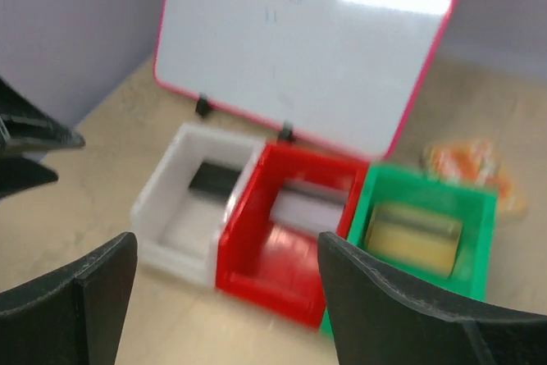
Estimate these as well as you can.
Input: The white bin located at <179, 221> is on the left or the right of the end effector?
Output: Left!
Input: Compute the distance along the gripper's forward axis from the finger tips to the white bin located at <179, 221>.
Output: Approximately 210 millimeters.
